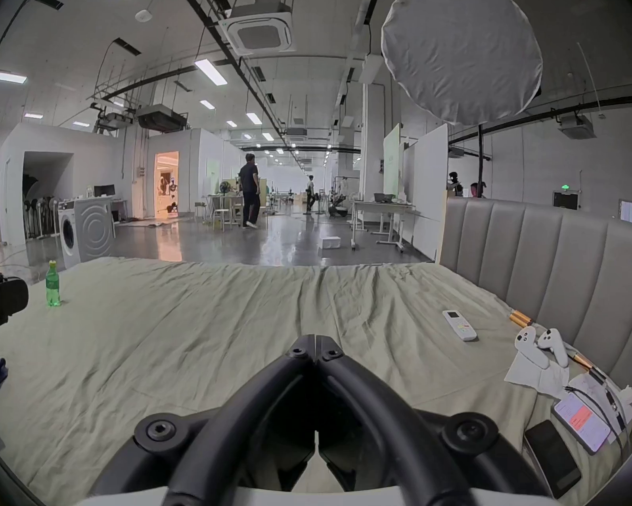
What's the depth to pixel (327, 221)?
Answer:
6.36 m
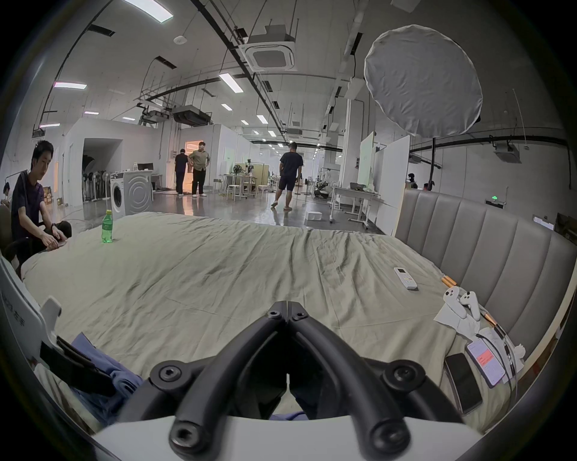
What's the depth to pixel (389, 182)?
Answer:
2.79 m
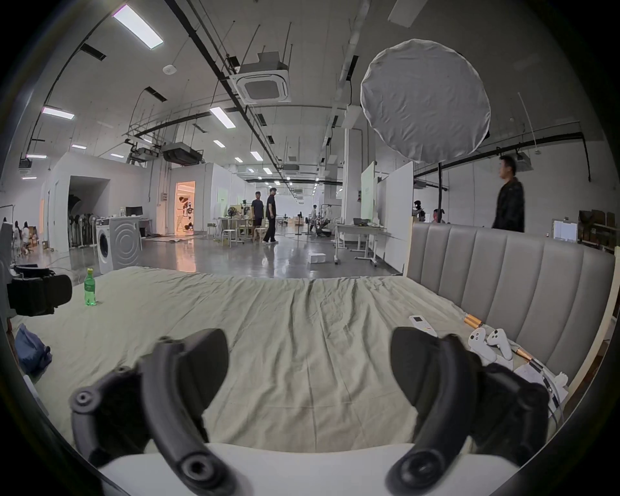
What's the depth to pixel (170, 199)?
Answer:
5.98 m
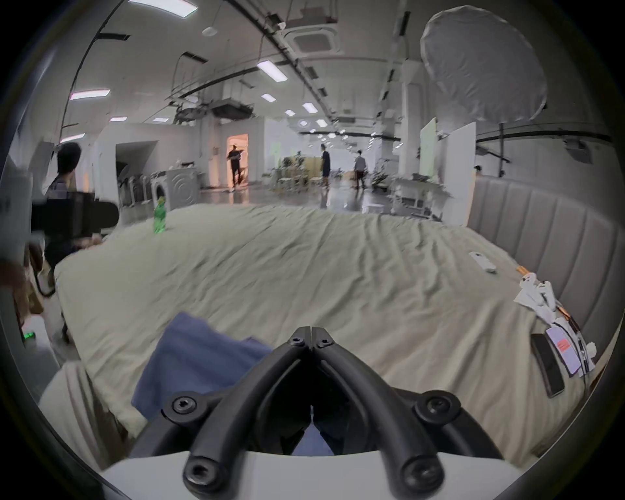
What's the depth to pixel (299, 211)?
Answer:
0.98 m
